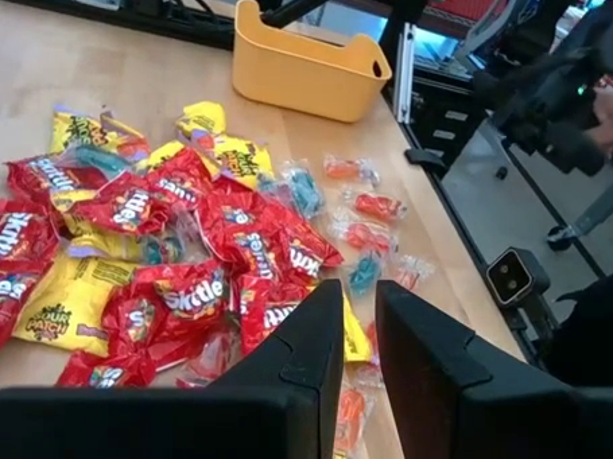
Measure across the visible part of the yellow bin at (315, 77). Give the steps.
Real size ≈ 18.7 cm
Opposite edges: (235, 44), (380, 90)
Apparent size = sqrt((380 - 235)^2 + (90 - 44)^2) = 152 px
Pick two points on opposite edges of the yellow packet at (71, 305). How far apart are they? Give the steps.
Real size ≈ 6.4 cm
Opposite edges: (59, 347), (87, 258)
Apparent size = sqrt((87 - 59)^2 + (347 - 258)^2) = 93 px
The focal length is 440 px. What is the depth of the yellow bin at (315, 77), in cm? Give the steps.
Depth = focal length * real size / apparent size = 440 * 18.7 / 152 = 54.1 cm
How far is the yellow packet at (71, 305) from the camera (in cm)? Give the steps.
Depth = focal length * real size / apparent size = 440 * 6.4 / 93 = 30.3 cm
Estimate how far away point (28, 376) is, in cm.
25.7
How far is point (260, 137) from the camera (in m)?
0.509
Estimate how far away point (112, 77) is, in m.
0.493
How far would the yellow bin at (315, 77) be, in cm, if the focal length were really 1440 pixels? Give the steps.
Depth = focal length * real size / apparent size = 1440 * 18.7 / 152 = 177.2 cm
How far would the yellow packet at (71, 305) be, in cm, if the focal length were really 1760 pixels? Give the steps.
Depth = focal length * real size / apparent size = 1760 * 6.4 / 93 = 121.1 cm
